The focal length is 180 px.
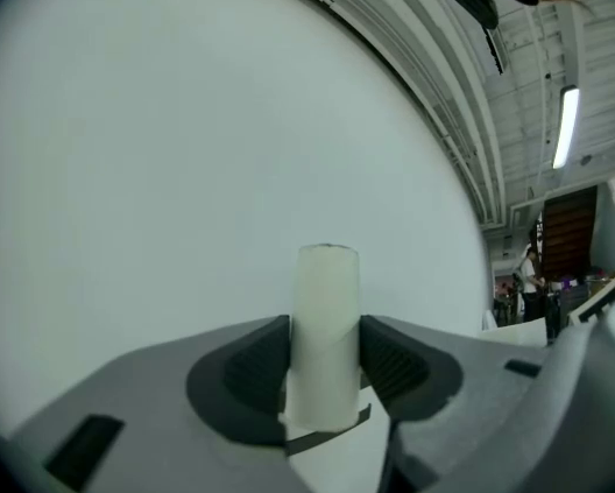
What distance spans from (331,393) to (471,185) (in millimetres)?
2850

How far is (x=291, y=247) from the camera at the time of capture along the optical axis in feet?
0.81

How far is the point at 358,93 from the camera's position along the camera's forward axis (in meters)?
0.44

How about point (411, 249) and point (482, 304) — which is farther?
point (482, 304)

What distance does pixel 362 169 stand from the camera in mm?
367

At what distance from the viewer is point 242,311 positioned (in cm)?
20.2

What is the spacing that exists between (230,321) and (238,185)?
6.52 inches

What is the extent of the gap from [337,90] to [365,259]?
46.1cm

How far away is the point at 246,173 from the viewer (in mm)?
223

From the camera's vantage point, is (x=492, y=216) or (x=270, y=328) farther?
(x=492, y=216)

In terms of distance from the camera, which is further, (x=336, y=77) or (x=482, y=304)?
(x=482, y=304)

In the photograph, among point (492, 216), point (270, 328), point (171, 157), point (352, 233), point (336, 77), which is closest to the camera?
point (270, 328)

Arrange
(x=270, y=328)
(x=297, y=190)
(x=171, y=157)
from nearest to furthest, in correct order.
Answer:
(x=270, y=328), (x=171, y=157), (x=297, y=190)

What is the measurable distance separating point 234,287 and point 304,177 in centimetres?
19.3

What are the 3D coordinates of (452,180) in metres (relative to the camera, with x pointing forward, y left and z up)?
(1.109, -1.202, 0.541)

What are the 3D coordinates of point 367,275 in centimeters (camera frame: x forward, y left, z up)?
(32.3, -11.4, -5.7)

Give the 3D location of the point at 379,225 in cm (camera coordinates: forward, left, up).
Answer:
(36.9, -16.0, 4.6)

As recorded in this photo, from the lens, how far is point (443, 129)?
3.182ft

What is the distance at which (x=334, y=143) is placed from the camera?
328 millimetres

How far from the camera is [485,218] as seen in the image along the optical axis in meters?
2.21

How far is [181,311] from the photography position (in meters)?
0.17

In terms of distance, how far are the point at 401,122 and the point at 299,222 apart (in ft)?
2.50

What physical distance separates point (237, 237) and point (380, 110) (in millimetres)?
674
